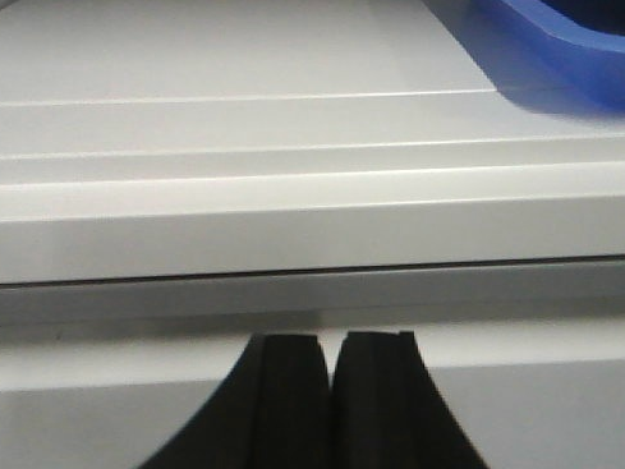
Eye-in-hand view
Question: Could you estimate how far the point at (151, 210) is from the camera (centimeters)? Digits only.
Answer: 18.9

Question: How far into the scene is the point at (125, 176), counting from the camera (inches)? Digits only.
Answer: 8.1

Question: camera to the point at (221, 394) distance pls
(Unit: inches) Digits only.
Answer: 3.6

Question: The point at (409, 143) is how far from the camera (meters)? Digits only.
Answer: 0.218

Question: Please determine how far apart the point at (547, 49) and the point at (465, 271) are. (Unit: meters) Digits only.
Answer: 0.110

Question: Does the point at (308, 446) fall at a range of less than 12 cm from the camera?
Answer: yes

